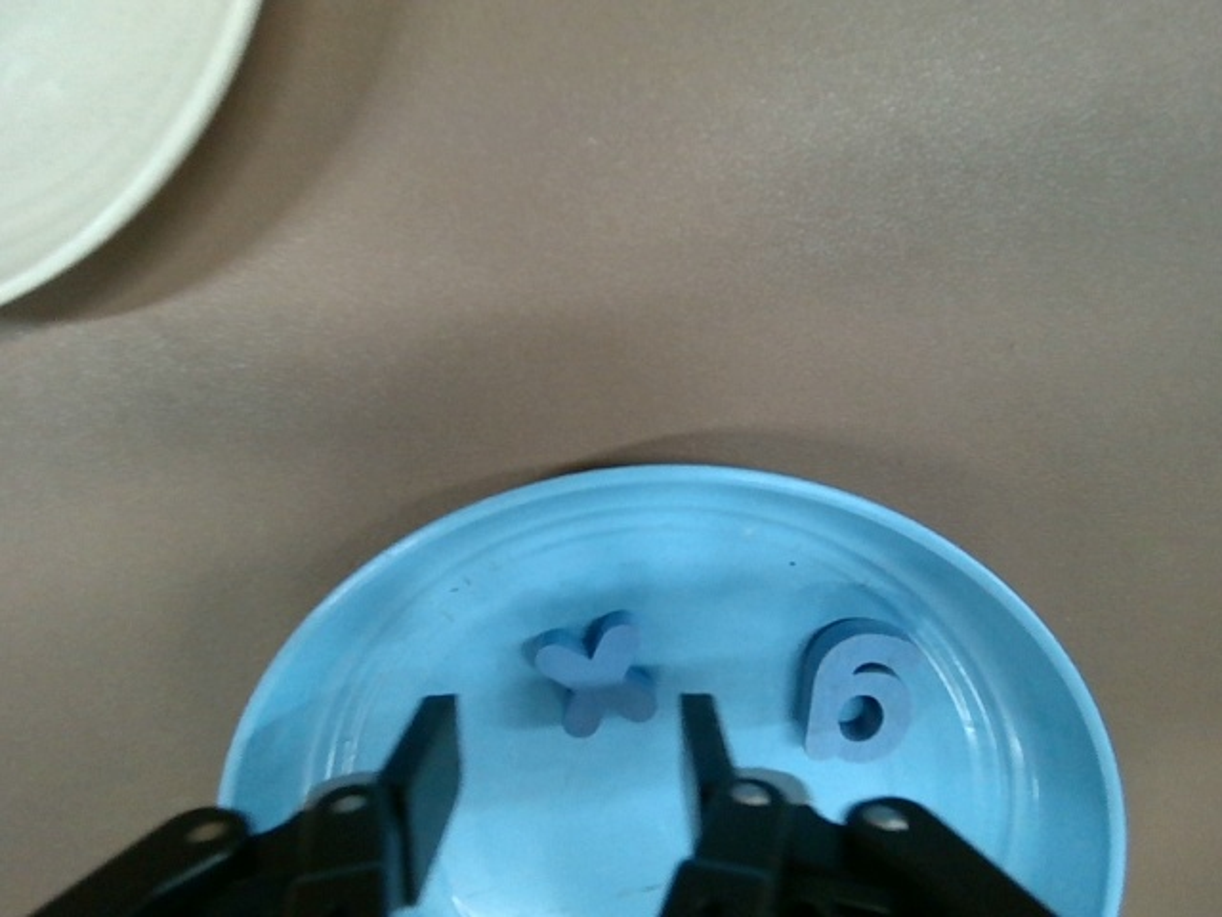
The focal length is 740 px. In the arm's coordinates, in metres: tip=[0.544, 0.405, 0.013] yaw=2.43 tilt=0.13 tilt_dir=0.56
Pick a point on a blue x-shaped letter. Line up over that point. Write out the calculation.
Blue x-shaped letter: pixel (596, 673)
Where the gripper would land: (568, 717)
Offset right in the image ≈ 0.006 m
Offset up in the image ≈ 0.011 m
Image right, in the arm's axes = (cos(yaw), sin(yaw)) = (cos(2.43), sin(2.43)) = (-0.757, 0.653)
Image up, in the arm's axes = (-sin(yaw), cos(yaw)) = (-0.653, -0.757)
Move = offset right × image right + offset up × image up = 0.006 × (-0.757, 0.653) + 0.011 × (-0.653, -0.757) = (-0.012, -0.004) m
Goal = tip + move = (0.544, 0.405) + (-0.012, -0.004) = (0.532, 0.401) m
Distance to move = √((-0.012)² + (-0.004)²) = 0.013 m
Lined up to begin with (within 0.02 m)? 0.013 < 0.02, so yes
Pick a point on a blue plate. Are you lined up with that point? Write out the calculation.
Blue plate: pixel (993, 631)
Where the gripper would land: (568, 717)
Offset right in the image ≈ 0.092 m
Offset up in the image ≈ 0.024 m
Image right, in the arm's axes = (cos(yaw), sin(yaw)) = (cos(2.43), sin(2.43)) = (-0.757, 0.653)
Image up, in the arm's axes = (-sin(yaw), cos(yaw)) = (-0.653, -0.757)
Move = offset right × image right + offset up × image up = 0.092 × (-0.757, 0.653) + 0.024 × (-0.653, -0.757) = (-0.085, 0.042) m
Goal = tip + move = (0.544, 0.405) + (-0.085, 0.042) = (0.459, 0.447) m
Distance to move = √((-0.085)² + 0.042²) = 0.095 m
Lined up (within 0.02 m)? 0.095 ≥ 0.02, so no
